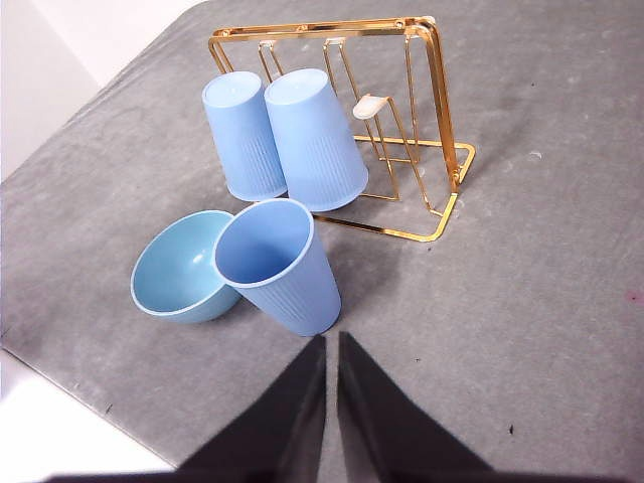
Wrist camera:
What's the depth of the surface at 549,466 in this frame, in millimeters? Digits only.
283

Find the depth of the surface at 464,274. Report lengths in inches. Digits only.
15.2

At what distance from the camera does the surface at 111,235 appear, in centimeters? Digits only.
59.1

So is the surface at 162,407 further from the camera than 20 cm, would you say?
yes

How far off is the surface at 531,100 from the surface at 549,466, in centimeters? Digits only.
36.1

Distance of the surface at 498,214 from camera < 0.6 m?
yes

